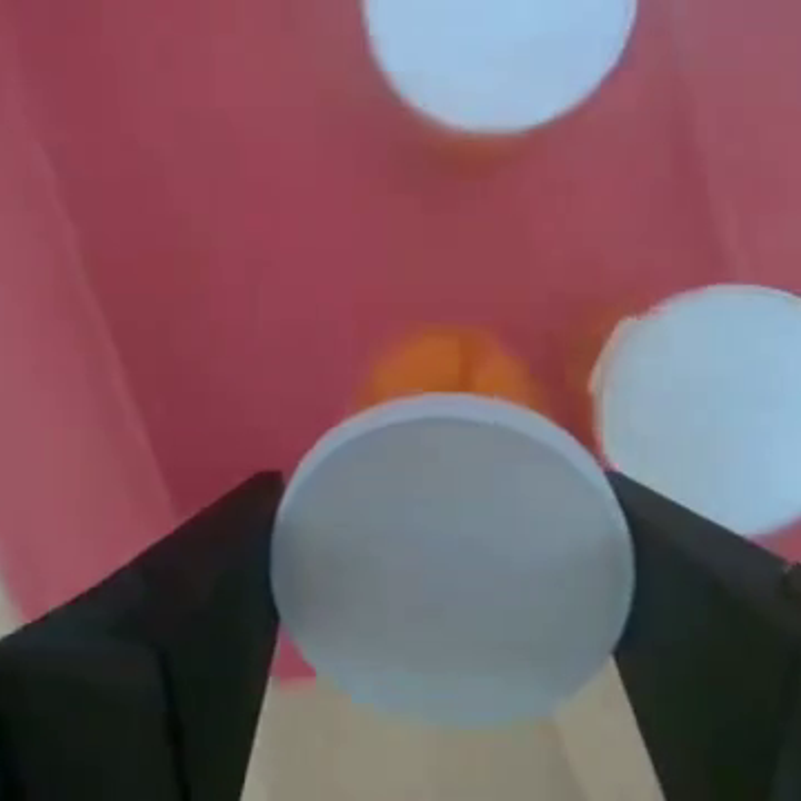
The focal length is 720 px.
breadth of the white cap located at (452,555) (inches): 1.8
